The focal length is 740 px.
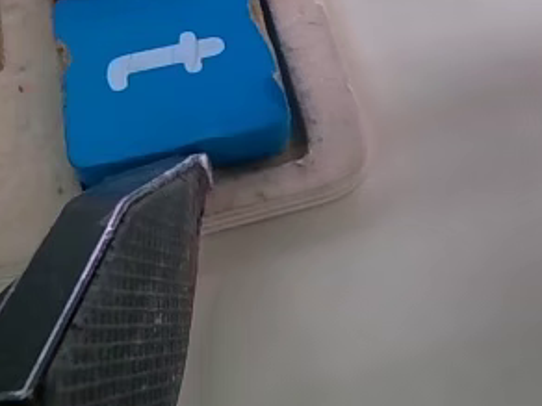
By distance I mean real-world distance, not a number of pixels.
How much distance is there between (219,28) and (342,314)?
45 mm

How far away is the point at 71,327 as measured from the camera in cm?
6.6

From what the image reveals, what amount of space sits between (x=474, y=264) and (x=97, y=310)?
0.057 m

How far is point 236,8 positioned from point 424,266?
4.7cm

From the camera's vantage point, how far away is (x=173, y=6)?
0.111 m

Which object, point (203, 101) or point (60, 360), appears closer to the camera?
point (60, 360)

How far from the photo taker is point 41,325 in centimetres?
6.5

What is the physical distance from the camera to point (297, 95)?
0.111 meters

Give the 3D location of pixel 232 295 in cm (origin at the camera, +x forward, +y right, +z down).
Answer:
(10.6, -0.5, 1.3)

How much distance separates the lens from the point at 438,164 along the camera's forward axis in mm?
111

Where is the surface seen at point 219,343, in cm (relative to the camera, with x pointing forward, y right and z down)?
(10.3, -0.7, 1.9)

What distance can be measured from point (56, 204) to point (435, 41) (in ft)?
0.209

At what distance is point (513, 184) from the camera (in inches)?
4.31

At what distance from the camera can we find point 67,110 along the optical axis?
10.4cm

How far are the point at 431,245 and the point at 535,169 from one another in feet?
0.069

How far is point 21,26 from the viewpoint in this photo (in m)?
0.119

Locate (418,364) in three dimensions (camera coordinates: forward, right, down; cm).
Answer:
(10.1, 2.0, 2.2)

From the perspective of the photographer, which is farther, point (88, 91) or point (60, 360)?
point (88, 91)

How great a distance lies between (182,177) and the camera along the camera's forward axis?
92mm

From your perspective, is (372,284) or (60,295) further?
(372,284)

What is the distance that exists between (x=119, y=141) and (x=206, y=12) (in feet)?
0.080
